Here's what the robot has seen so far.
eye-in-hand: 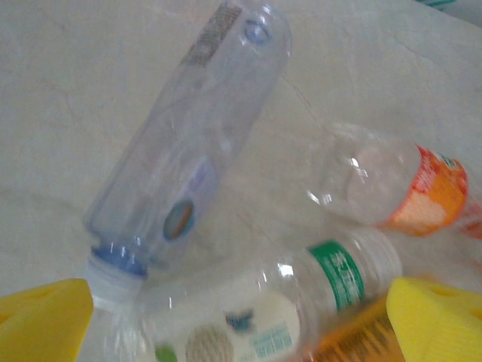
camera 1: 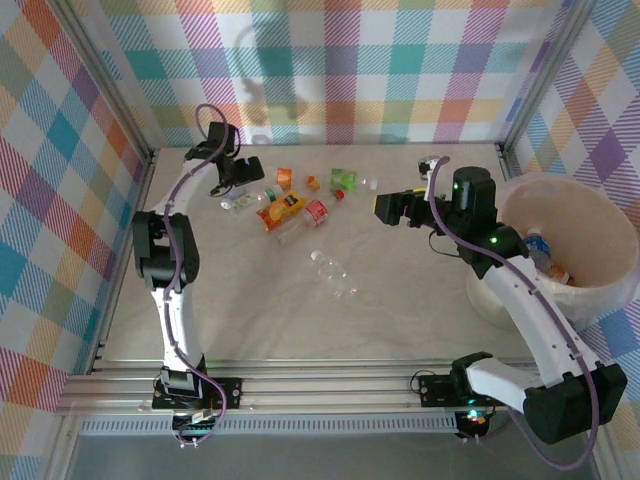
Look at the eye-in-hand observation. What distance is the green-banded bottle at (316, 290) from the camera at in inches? Estimated at 6.2 in.
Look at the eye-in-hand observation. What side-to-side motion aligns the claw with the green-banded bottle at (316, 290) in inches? Just about 1.7 in right.
